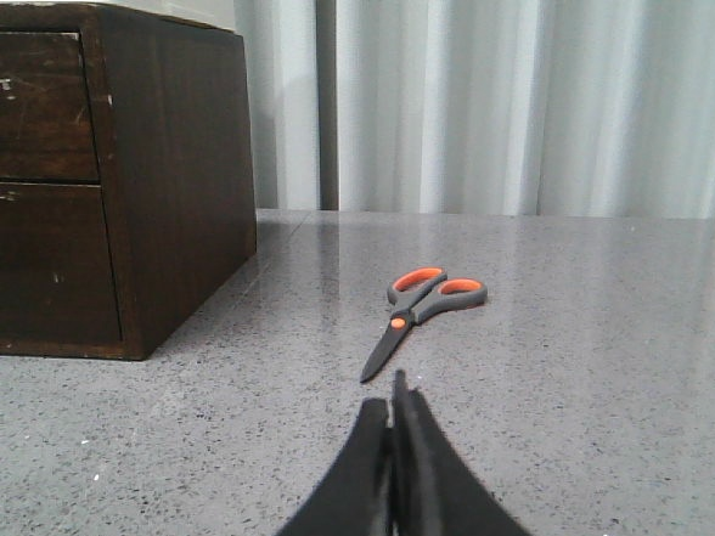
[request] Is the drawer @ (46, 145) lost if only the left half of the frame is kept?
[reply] No
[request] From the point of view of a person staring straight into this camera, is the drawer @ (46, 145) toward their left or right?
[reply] Right
